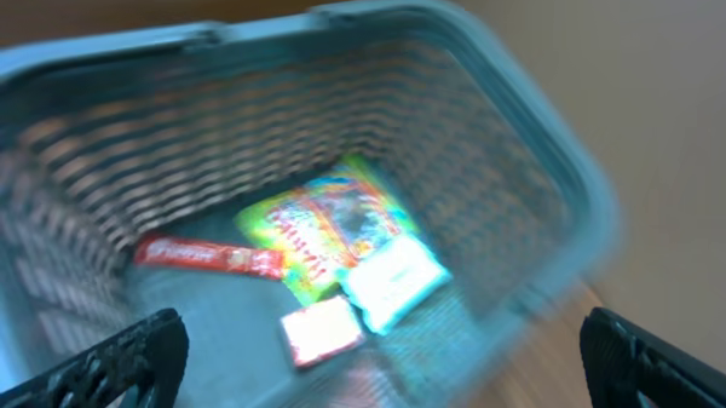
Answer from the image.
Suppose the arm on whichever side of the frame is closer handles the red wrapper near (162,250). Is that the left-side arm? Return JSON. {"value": "yes"}
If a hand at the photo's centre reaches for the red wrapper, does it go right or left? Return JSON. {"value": "left"}
